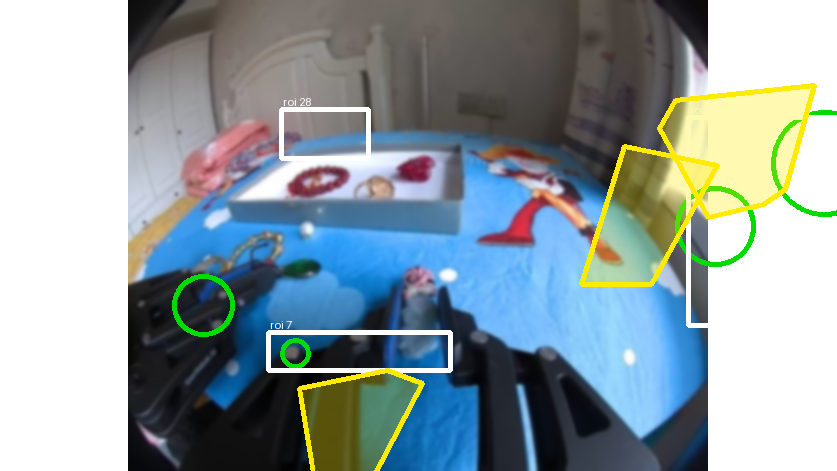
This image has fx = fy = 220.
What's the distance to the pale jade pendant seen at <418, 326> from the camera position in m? Looking through the camera, the pale jade pendant seen at <418, 326> is about 0.103 m away.
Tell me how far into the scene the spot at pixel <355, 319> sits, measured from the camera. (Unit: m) The distance from the camera to the spot at pixel <355, 319> is 0.127 m.
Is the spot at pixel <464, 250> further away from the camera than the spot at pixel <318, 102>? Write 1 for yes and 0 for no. 0
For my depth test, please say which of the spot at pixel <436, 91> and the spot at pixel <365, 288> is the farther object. Of the spot at pixel <436, 91> and the spot at pixel <365, 288>, the one farther from the camera is the spot at pixel <436, 91>.
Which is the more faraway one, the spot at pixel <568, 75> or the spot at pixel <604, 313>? Comparing the spot at pixel <568, 75> with the spot at pixel <604, 313>, the object at greater depth is the spot at pixel <568, 75>.
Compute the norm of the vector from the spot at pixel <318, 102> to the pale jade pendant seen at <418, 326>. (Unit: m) A straight line from the spot at pixel <318, 102> to the pale jade pendant seen at <418, 326> would be 1.105 m long.
